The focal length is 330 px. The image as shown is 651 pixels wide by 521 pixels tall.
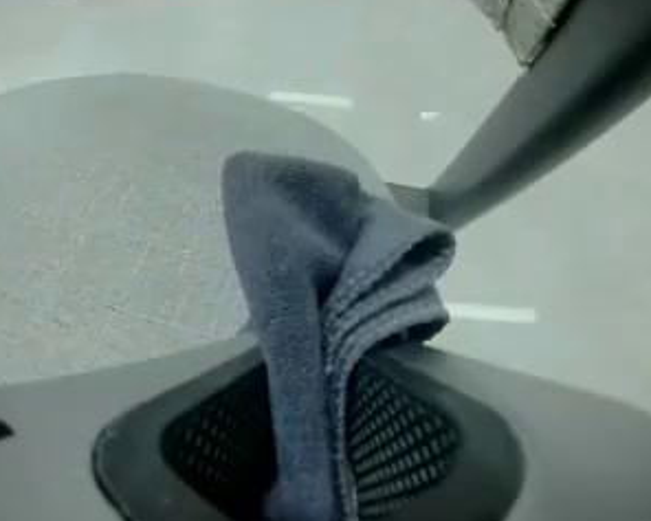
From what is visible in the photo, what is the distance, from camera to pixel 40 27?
0.940 metres

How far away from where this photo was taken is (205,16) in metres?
0.996

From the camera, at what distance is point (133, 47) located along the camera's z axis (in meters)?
0.936

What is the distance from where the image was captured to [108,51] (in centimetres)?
92.5
